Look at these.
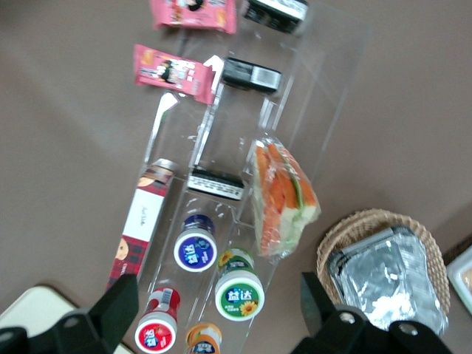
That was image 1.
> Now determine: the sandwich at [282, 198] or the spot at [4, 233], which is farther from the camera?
the spot at [4, 233]
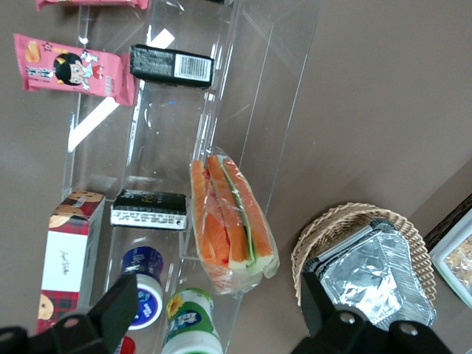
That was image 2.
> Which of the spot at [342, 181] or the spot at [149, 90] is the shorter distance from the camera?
the spot at [149, 90]
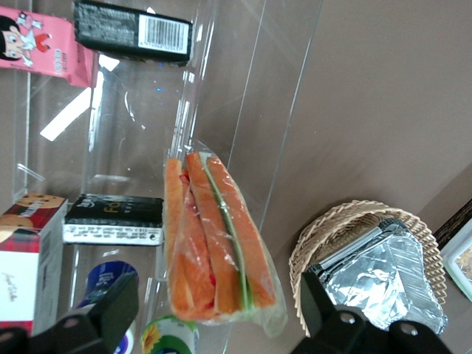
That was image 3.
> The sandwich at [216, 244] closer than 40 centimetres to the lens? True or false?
true
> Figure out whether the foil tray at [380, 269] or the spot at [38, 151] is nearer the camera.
the spot at [38, 151]
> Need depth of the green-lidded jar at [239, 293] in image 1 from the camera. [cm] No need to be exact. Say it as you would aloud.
thirty-one centimetres
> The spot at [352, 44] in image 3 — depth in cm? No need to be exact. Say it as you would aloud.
thirty-six centimetres
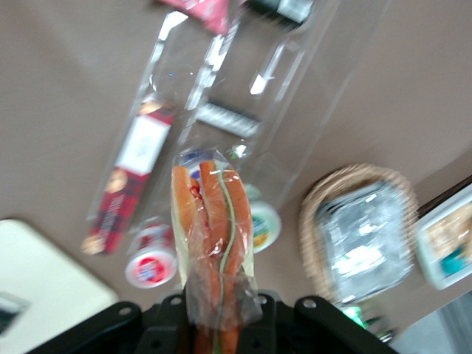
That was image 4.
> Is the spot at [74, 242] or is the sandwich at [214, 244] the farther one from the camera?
the spot at [74, 242]
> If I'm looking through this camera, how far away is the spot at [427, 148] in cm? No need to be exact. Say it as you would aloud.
fifty-nine centimetres
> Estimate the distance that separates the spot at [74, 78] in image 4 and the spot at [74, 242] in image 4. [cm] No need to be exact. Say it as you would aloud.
twenty-nine centimetres
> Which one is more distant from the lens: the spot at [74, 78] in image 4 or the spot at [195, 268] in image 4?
the spot at [74, 78] in image 4
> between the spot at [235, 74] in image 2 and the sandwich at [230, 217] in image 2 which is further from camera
the spot at [235, 74] in image 2
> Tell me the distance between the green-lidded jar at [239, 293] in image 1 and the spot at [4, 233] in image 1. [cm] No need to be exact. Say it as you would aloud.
forty-seven centimetres
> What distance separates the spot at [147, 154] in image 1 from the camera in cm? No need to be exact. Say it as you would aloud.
fifty-one centimetres
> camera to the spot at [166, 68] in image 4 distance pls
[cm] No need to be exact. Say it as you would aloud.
forty-six centimetres
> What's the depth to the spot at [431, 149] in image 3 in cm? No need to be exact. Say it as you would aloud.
forty-four centimetres
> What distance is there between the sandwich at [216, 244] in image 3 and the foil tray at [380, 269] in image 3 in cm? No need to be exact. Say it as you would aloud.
thirty-six centimetres
